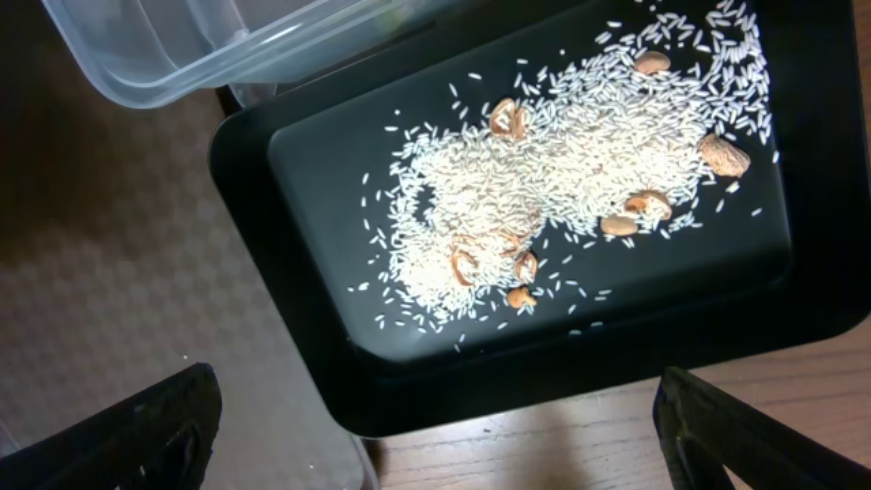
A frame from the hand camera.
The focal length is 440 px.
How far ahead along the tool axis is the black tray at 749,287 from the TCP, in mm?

134 mm

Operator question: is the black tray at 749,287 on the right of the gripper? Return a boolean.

true

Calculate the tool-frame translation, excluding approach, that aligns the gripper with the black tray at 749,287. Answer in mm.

170 mm right and 49 mm down

